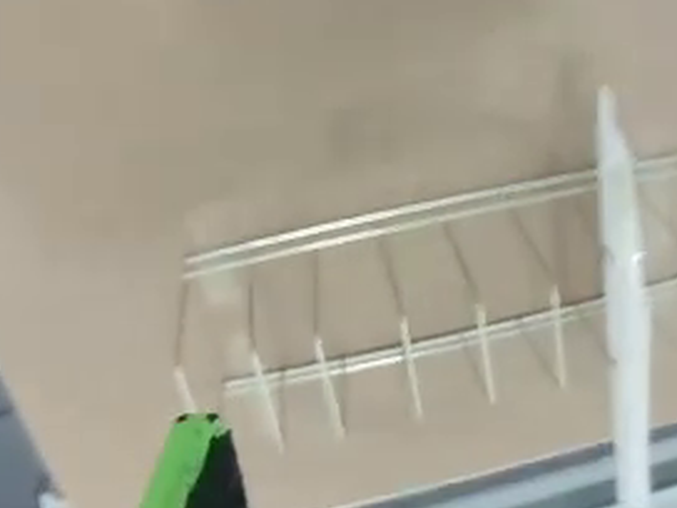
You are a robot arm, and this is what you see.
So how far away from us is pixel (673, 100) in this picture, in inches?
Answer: 19.3 in.
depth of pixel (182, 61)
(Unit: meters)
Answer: 0.474 m.
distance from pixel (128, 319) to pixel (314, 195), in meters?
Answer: 0.139 m.
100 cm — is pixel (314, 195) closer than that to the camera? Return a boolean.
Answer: True
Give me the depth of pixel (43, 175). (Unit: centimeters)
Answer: 49.9 cm.
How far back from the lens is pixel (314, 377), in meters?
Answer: 0.555 m.
